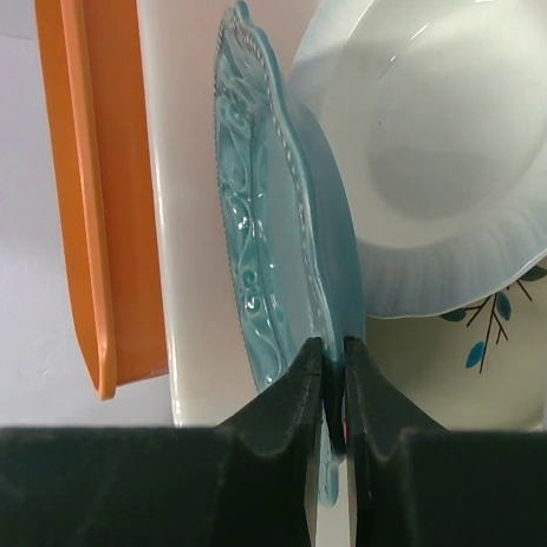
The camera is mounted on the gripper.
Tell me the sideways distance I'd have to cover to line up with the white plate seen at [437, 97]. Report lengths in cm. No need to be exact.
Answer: 4cm right, roughly.
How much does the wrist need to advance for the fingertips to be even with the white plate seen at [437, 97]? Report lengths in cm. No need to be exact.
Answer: 12cm.
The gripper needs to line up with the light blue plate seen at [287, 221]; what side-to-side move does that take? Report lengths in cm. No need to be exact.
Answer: 2cm left to line up with the light blue plate seen at [287, 221].
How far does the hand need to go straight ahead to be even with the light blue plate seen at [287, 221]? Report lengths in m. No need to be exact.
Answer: I'd say 0.05m.
